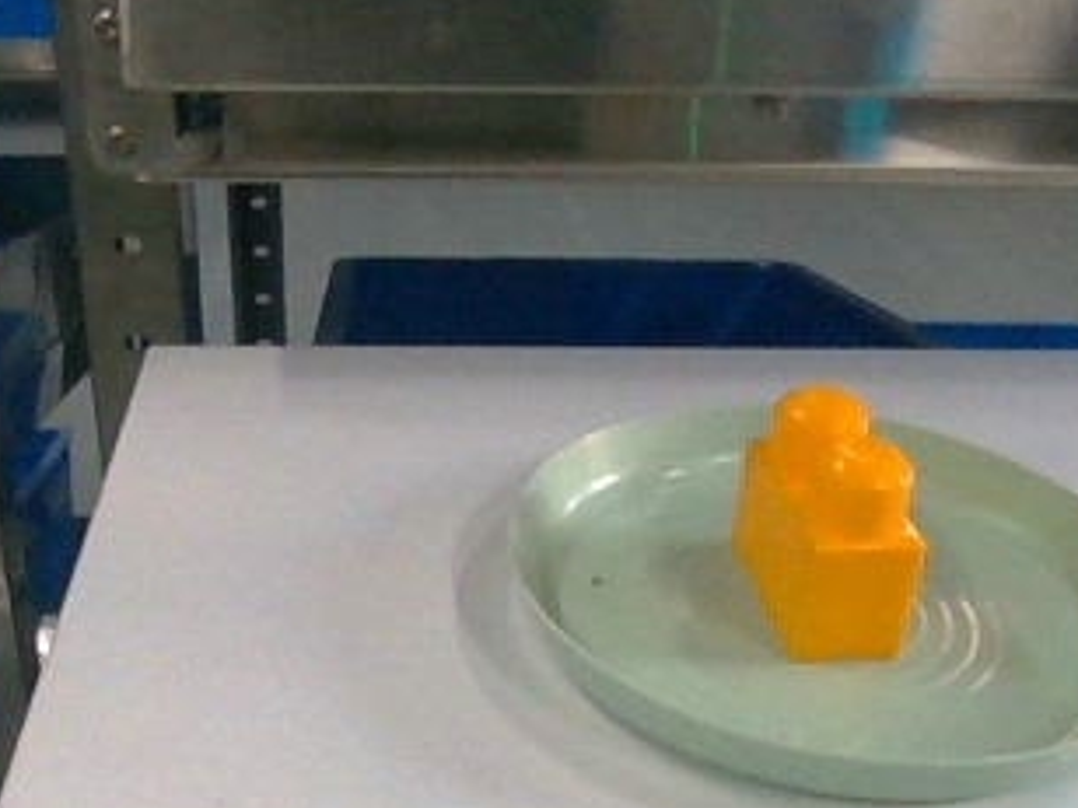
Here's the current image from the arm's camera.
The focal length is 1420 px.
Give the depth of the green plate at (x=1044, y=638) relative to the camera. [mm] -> Looks like 391 mm.
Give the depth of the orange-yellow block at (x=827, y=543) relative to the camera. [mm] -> Looks like 364 mm.
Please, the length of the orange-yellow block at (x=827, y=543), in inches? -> around 2.9 in
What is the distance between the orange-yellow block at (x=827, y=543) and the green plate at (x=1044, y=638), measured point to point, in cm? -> Just about 7.7 cm.
